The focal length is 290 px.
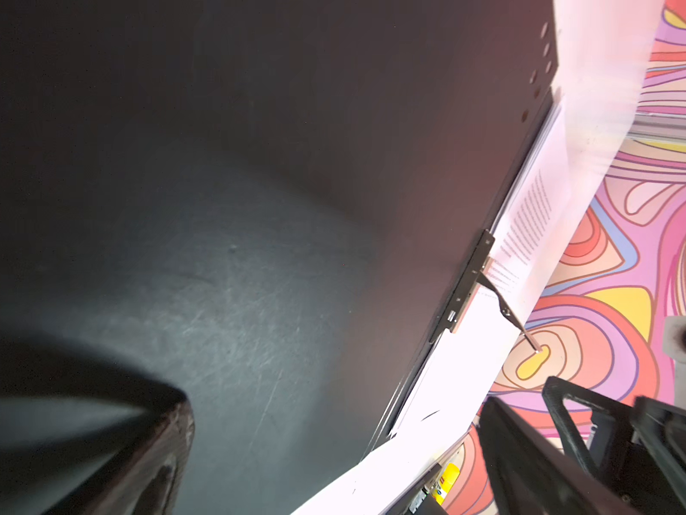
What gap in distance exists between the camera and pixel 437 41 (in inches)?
4.26

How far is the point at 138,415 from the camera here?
3.35 inches

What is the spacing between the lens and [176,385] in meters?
0.09

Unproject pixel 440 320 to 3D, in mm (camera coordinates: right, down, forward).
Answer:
(81, 49, 245)

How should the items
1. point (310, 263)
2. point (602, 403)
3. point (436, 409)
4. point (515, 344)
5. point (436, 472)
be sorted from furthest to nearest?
point (515, 344)
point (436, 472)
point (436, 409)
point (602, 403)
point (310, 263)

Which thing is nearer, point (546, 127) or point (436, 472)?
point (546, 127)

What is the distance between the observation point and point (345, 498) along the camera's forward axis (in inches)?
10.25

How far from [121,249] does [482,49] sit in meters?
0.16

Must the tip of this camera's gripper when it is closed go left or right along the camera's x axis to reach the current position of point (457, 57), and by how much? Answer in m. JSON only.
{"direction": "right", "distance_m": 0.052}

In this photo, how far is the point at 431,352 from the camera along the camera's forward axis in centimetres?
26.2

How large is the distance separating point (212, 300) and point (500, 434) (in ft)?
0.29

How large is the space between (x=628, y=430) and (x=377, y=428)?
0.593 feet

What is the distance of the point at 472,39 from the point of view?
4.85 inches

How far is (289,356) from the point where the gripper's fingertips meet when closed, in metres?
0.04

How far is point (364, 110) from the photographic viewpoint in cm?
9.7

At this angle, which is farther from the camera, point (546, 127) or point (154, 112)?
point (546, 127)

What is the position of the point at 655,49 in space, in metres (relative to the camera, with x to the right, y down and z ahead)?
(0.500, -0.312, 0.474)

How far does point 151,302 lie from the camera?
0.07 m

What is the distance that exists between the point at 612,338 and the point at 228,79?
32.11 inches

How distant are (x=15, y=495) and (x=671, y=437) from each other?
27.0cm

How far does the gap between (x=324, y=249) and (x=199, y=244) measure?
0.05 metres

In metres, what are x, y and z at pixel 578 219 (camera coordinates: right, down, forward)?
(0.464, -0.071, 0.585)

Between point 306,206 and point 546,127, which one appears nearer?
point 306,206

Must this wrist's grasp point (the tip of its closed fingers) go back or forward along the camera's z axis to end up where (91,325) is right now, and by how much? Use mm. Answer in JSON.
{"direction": "back", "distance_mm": 28}

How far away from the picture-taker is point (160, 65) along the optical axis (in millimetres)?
56

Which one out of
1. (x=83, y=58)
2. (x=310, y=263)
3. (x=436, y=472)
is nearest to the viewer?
(x=83, y=58)

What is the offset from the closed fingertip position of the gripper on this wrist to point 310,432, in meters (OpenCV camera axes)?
(-0.015, 0.044, 0.071)
